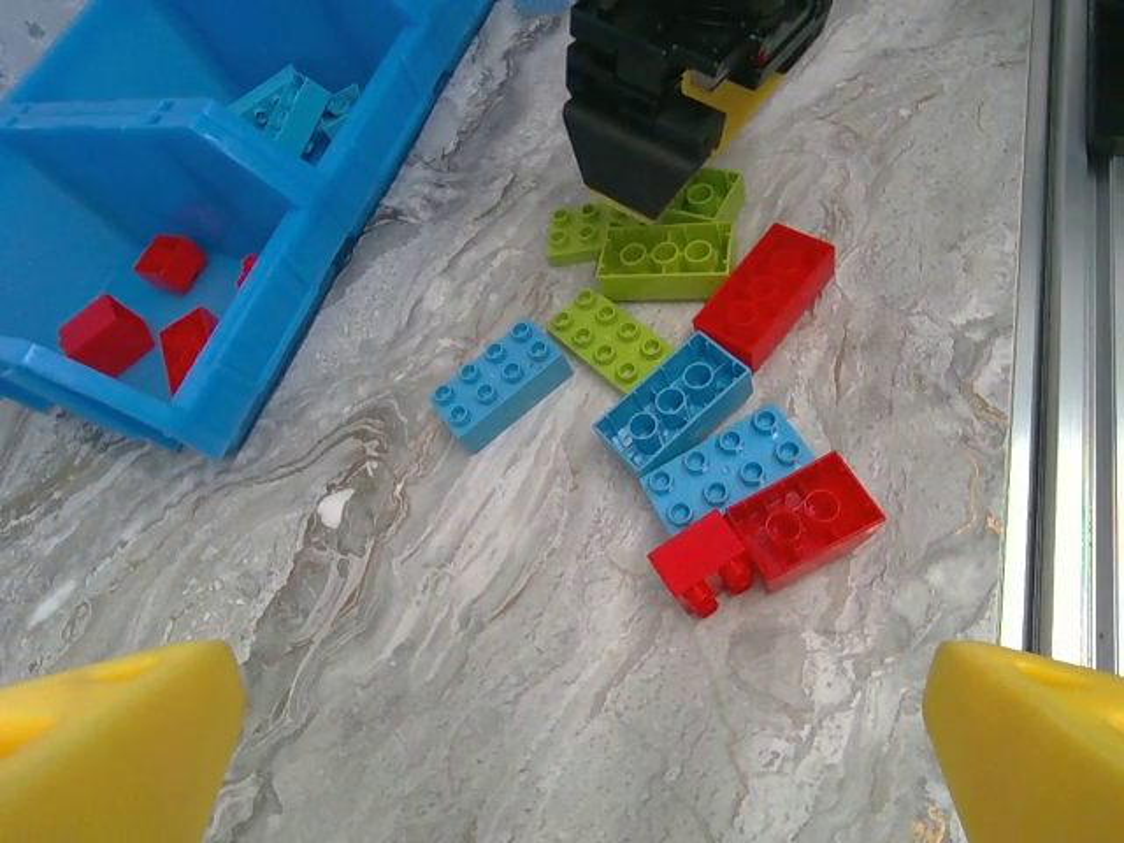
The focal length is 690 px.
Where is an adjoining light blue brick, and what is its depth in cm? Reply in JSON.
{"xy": [520, 367], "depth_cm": 32.6}
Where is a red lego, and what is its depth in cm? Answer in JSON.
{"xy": [756, 308], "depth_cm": 30.0}
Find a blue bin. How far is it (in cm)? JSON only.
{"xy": [127, 150], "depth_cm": 38.8}
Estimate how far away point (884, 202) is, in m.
0.331
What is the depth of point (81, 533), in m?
0.396
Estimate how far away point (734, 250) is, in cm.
33.4
